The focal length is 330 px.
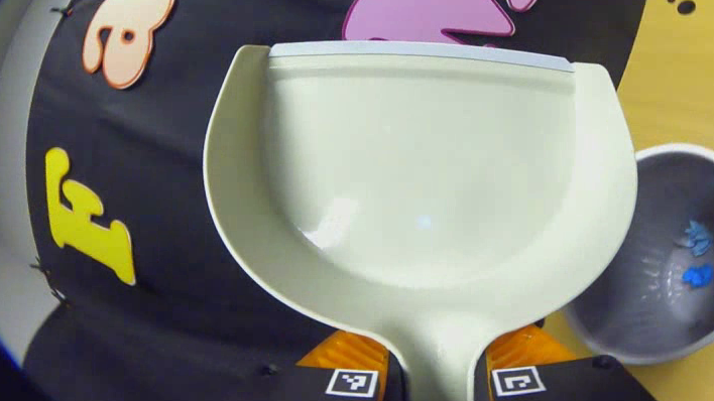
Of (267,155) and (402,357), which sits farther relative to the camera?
(267,155)

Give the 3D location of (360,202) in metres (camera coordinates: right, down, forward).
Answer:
(0.001, 0.001, 0.142)

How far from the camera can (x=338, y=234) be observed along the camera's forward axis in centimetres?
14.3

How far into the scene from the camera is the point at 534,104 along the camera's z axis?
0.415ft

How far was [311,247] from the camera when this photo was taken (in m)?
0.14

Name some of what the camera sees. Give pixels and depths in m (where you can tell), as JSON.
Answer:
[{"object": "emptied dustpan", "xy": [422, 184], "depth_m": 0.138}, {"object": "bin", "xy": [682, 316]}]

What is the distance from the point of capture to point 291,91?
145mm

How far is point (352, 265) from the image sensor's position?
14.1 cm

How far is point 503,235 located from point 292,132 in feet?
0.36

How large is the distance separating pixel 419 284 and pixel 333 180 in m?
0.06

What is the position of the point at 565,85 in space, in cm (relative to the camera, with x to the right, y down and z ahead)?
(9.9, -6.4, 12.3)

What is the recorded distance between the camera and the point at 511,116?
129 millimetres

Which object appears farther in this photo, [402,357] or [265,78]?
[265,78]

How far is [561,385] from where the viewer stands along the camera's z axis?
5.7cm

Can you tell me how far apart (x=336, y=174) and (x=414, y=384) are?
0.10m

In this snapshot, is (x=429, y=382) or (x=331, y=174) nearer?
(x=429, y=382)

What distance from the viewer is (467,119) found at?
132 millimetres
